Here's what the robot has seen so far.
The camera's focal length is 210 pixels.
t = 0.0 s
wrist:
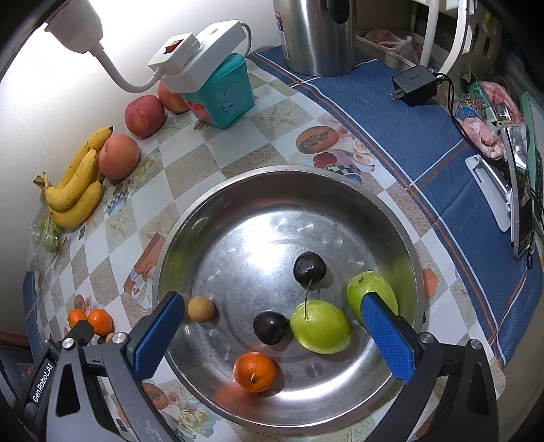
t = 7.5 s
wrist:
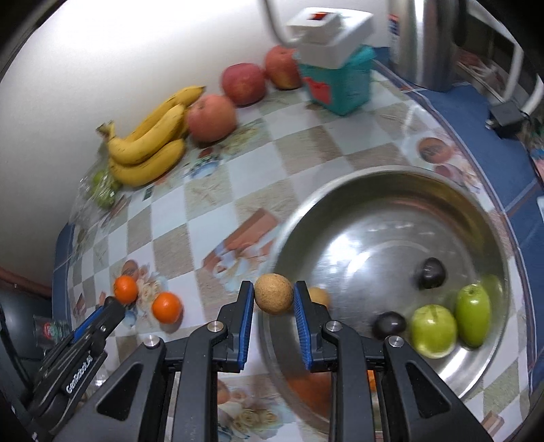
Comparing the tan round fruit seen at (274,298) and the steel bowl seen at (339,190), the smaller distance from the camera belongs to the tan round fruit.
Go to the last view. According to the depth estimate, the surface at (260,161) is 9.3 inches from the camera.
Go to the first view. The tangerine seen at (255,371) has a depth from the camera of 5.4 inches.
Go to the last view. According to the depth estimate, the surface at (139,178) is 11.3 inches from the camera.
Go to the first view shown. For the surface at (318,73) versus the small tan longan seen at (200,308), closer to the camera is the small tan longan seen at (200,308).
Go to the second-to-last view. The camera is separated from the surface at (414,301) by 5.0 inches.
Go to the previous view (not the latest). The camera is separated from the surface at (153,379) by 6.8 inches.
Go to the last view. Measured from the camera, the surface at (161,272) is 9.3 inches away.
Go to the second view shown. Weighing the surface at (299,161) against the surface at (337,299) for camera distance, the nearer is the surface at (337,299).
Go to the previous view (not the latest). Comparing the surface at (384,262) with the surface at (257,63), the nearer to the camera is the surface at (384,262).
